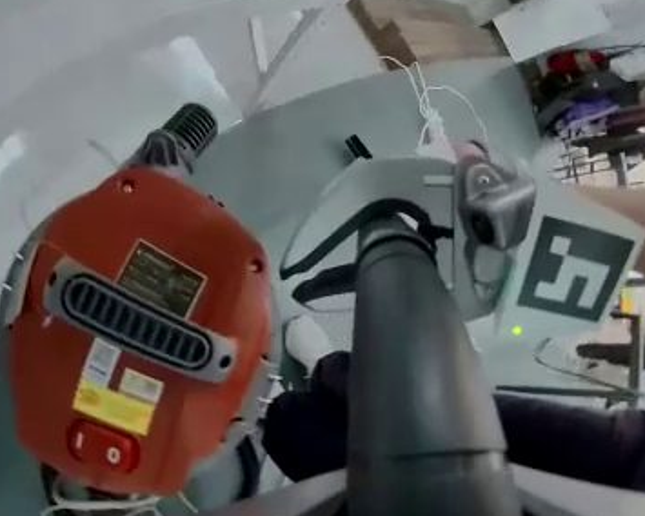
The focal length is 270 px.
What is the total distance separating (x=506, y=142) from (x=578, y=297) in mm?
2124

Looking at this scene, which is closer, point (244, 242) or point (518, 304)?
point (518, 304)

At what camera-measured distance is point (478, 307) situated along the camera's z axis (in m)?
0.153

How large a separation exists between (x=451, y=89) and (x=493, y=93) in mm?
696

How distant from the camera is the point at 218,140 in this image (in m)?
0.719

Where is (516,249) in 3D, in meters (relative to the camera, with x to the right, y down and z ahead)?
(0.093, -0.008, 0.112)

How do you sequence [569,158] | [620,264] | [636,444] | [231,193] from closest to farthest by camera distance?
[620,264] < [636,444] < [231,193] < [569,158]

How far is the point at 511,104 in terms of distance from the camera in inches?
74.69

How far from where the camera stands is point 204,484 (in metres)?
0.528

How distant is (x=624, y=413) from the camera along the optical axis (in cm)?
15.2

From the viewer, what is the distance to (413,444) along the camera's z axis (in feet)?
0.182

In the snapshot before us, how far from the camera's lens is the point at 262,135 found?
30.51 inches

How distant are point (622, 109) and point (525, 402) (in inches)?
131.46

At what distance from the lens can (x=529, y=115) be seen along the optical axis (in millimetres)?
2125

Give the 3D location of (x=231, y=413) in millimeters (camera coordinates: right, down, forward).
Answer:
(-98, 145, 252)

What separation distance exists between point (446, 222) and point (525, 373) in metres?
1.805

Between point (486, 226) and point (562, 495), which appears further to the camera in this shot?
point (486, 226)

